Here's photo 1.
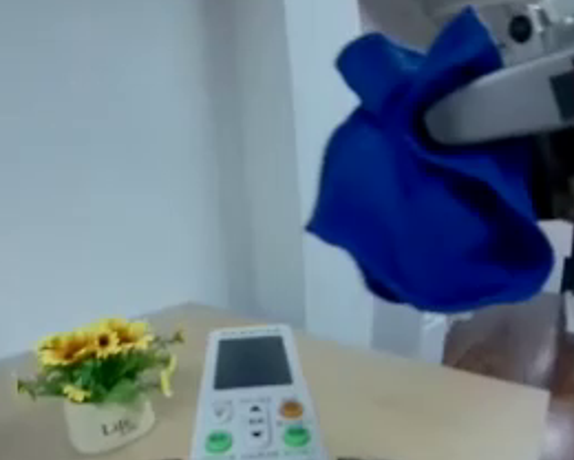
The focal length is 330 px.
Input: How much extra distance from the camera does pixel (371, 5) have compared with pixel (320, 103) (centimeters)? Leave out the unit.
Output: 85.8
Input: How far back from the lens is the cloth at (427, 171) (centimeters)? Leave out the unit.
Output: 15.3
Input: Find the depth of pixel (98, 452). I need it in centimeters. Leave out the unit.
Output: 31.3
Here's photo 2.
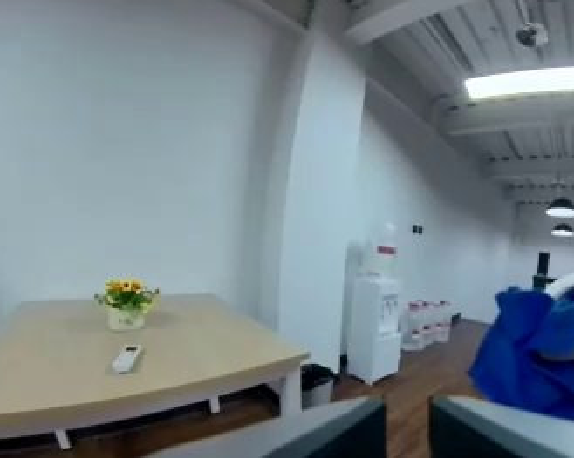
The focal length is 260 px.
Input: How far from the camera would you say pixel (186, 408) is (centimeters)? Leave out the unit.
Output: 139.2
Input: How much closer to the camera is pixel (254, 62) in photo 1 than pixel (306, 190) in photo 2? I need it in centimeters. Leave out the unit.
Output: 44.6
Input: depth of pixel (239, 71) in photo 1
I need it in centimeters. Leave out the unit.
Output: 119.8
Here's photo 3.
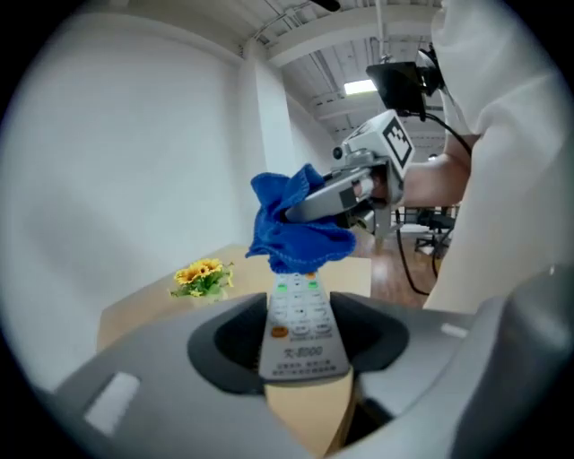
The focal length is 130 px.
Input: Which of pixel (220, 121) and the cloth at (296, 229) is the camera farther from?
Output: pixel (220, 121)
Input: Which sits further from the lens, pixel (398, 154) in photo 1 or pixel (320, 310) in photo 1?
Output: pixel (320, 310) in photo 1
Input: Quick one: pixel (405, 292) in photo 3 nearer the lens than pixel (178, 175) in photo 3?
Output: no
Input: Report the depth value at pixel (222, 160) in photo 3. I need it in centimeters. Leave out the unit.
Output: 94.0
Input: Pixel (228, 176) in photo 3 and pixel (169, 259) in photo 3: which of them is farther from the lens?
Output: pixel (228, 176) in photo 3
